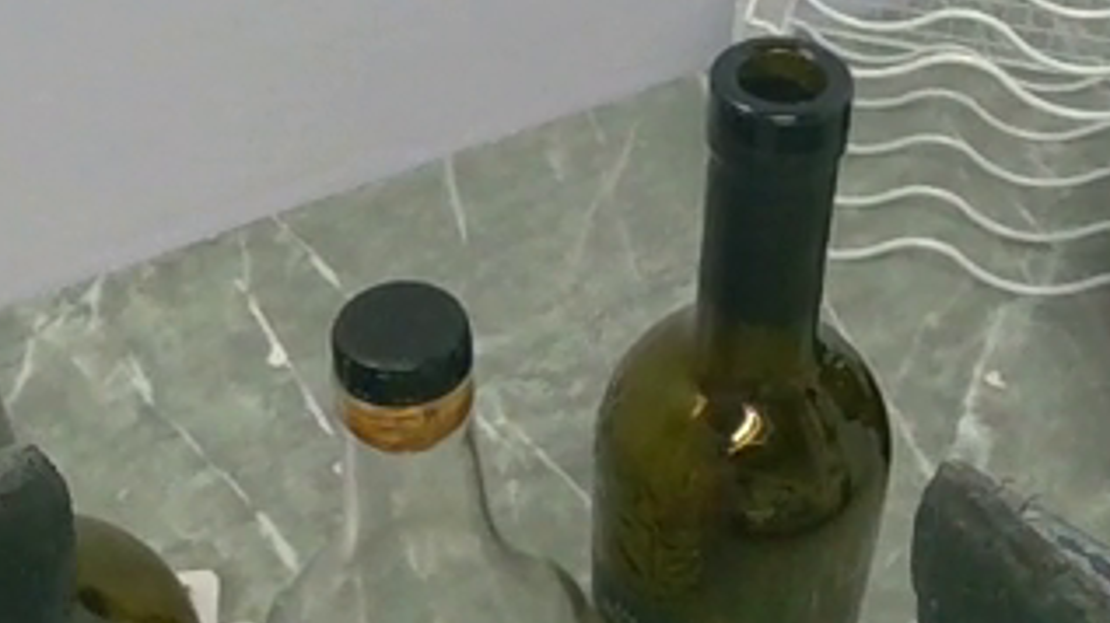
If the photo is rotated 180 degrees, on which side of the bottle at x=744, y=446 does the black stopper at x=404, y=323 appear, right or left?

right

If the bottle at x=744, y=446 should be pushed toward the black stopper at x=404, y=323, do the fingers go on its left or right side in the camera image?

right

